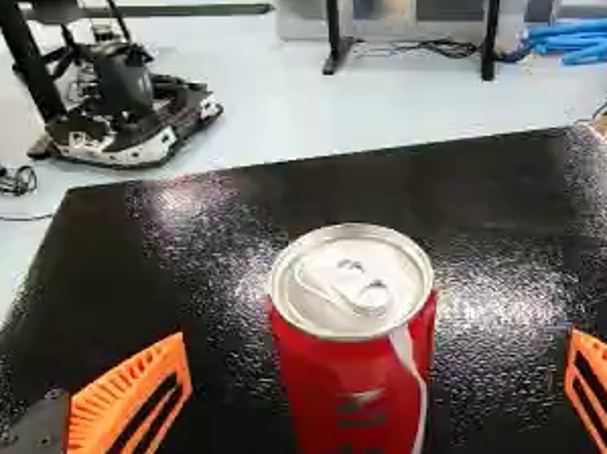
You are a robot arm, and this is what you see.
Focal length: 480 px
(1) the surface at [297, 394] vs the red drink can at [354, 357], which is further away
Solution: the surface at [297, 394]
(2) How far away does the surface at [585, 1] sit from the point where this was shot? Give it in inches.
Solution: 103.9in
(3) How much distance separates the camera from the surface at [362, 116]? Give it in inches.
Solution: 89.0in
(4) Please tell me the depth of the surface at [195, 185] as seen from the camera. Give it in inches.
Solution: 16.0in
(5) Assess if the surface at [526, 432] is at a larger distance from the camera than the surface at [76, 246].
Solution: nope
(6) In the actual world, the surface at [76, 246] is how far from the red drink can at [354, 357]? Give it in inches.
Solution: 10.9in
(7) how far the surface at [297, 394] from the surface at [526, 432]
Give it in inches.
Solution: 4.6in
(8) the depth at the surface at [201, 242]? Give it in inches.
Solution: 13.7in
